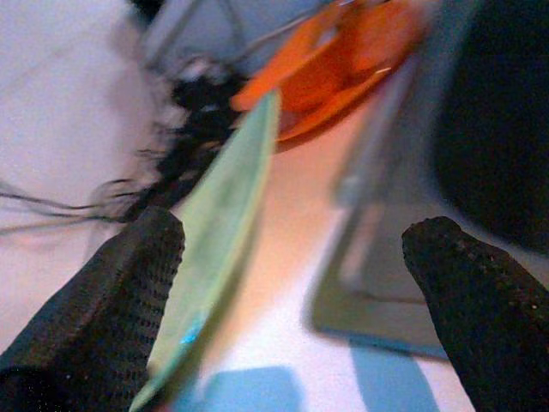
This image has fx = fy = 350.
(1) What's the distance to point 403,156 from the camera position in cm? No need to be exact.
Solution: 21
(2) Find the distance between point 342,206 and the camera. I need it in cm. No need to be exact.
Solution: 22
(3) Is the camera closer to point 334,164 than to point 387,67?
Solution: Yes.
